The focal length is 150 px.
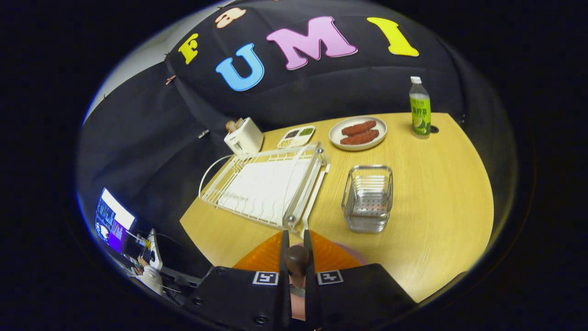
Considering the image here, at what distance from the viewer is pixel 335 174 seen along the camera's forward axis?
398 millimetres

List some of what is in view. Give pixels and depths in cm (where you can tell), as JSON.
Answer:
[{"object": "small divided tray", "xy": [296, 136], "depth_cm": 62.9}, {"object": "white wire dish rack", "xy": [268, 184]}, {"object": "white toaster", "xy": [244, 136], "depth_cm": 61.0}, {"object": "metal mesh basket", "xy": [368, 197]}, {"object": "lit screen", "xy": [115, 215]}, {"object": "spoon", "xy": [296, 260]}]

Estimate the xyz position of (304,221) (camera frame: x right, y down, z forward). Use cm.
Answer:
(1.7, 12.6, 31.7)

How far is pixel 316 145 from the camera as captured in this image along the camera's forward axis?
37.5 cm

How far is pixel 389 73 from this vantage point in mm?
403

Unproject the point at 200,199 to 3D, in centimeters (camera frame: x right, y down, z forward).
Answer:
(-53.4, 17.8, 69.5)

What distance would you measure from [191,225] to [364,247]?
727mm

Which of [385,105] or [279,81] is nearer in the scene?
[385,105]

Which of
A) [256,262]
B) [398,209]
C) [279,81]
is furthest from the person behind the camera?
[279,81]

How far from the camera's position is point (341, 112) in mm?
652

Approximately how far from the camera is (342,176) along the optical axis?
1.251ft

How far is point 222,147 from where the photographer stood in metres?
1.096

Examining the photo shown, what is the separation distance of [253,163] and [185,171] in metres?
0.689

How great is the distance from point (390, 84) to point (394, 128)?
0.902 ft

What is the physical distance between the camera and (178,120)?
0.811m

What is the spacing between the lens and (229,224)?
0.442 meters

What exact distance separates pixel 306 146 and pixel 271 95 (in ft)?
1.664

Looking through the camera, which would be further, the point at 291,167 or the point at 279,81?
the point at 279,81
